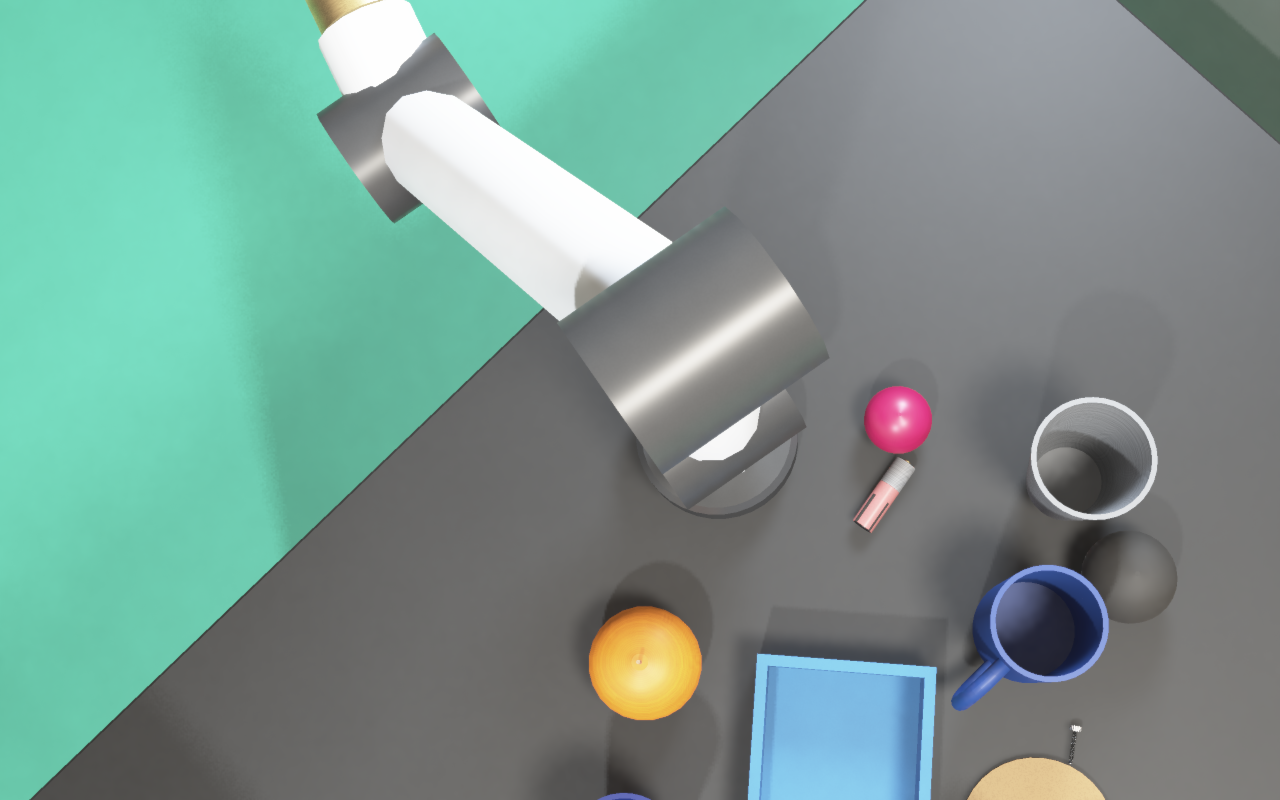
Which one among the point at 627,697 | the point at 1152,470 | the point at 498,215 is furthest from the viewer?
the point at 627,697

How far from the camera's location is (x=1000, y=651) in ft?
3.105

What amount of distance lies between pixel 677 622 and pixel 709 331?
15.79 inches

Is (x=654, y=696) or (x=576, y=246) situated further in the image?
(x=654, y=696)

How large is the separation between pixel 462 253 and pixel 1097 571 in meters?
1.184

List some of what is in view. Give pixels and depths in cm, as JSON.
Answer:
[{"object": "battery", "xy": [884, 494], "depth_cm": 106.3}]

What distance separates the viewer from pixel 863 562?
107.1 centimetres

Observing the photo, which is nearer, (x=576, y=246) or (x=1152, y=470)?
(x=576, y=246)

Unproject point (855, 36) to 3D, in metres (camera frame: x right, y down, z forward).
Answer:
(0.145, -0.245, 1.132)

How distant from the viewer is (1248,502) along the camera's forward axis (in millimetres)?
1053

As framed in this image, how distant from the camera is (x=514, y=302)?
2032 millimetres

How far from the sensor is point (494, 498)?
110.3cm

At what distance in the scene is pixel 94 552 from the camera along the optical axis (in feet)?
6.668

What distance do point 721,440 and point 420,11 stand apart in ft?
4.582

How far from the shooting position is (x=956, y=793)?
1041mm

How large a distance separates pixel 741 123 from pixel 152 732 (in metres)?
0.561

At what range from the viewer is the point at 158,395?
205.8cm

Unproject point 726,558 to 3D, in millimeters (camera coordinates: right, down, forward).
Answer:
(56, 102, 1081)
